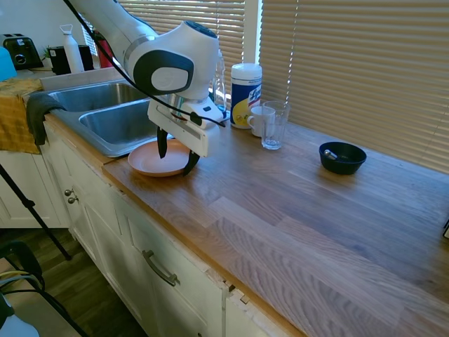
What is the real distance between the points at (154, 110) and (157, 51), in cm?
21.7
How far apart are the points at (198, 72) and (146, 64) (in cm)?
10.5
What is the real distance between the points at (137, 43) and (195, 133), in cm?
21.2
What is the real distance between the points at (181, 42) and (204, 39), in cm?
4.2
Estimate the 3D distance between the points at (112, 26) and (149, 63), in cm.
12.3
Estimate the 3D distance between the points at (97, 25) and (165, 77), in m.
0.153
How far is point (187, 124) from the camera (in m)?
0.613
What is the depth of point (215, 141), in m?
0.601
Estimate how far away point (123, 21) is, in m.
0.504
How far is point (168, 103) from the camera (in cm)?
58.8
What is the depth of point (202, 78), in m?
0.534
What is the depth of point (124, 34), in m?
0.497
